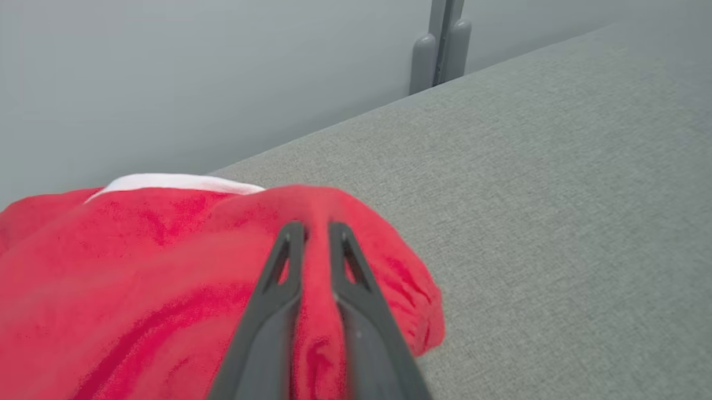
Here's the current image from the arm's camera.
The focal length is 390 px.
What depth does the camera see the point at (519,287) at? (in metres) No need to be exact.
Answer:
0.24 m
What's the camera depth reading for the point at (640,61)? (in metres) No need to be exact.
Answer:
0.39 m
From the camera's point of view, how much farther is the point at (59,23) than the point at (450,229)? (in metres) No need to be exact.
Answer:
0.10 m
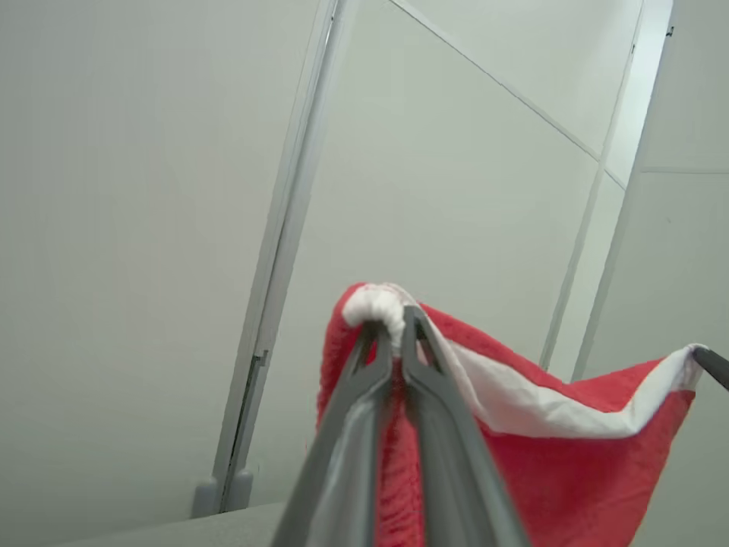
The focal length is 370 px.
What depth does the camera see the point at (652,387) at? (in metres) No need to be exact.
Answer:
0.20 m
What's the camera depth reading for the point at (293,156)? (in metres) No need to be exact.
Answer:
0.67 m
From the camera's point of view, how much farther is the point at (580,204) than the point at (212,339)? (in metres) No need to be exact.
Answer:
0.49 m
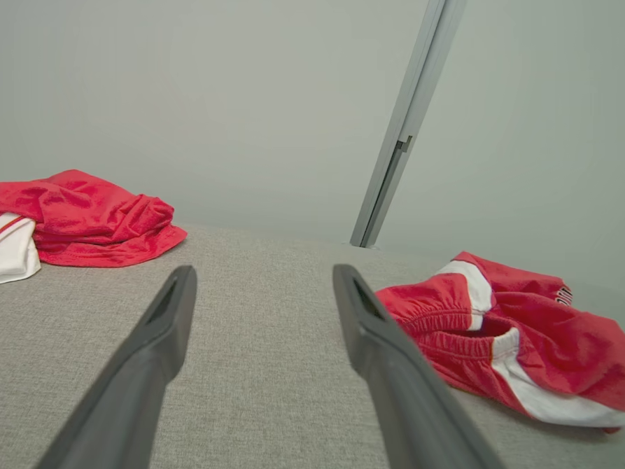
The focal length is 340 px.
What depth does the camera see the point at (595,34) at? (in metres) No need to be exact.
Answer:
0.70 m
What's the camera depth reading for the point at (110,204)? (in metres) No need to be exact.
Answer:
0.38 m
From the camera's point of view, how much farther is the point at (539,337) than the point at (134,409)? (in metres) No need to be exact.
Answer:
0.23 m
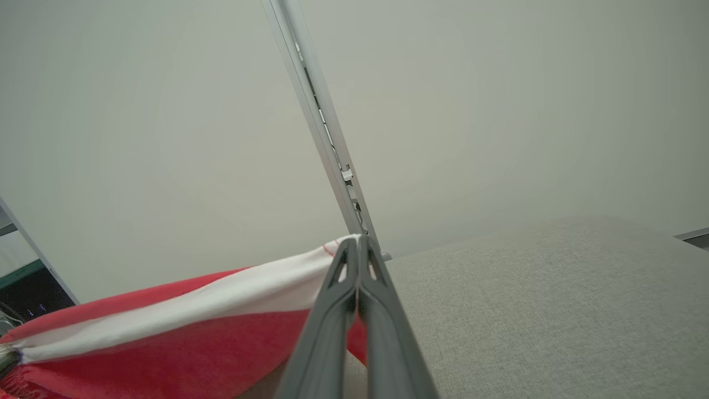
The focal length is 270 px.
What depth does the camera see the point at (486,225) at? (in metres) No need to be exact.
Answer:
0.70 m
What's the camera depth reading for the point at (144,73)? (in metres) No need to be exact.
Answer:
0.63 m
